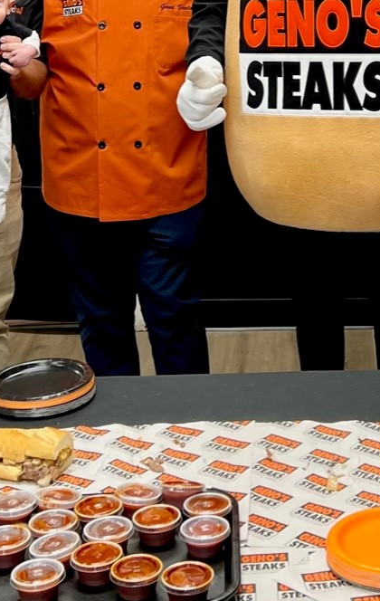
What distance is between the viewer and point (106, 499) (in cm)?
146

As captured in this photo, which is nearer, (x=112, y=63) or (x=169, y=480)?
(x=169, y=480)

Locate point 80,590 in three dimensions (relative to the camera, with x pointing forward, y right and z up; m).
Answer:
(1.31, -0.12, -0.32)

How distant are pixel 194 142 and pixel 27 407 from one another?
117cm

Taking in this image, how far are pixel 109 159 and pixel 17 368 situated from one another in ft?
3.08

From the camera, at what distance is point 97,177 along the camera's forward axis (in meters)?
2.75

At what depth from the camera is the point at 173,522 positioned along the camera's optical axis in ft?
4.52

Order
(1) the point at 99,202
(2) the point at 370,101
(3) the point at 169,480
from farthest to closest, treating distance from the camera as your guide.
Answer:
(1) the point at 99,202
(2) the point at 370,101
(3) the point at 169,480

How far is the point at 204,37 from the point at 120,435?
3.73 ft

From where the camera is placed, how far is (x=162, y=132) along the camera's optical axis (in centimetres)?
272

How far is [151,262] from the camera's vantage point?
2806 mm

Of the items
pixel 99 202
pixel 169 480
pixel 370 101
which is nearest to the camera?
pixel 169 480

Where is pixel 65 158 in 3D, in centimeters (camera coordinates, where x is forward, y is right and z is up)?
(279, -30, 34)

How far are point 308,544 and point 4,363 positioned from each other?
1886mm

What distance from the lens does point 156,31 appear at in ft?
8.77

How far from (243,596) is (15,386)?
2.24 feet

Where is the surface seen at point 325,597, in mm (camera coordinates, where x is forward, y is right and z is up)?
(1269, 146, -317)

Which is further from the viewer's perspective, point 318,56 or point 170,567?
point 318,56

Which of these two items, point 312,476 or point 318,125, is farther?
point 318,125

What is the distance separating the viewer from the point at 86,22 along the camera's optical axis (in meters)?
2.70

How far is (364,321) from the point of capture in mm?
4422

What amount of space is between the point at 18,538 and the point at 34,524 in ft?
0.16

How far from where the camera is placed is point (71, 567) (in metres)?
1.34
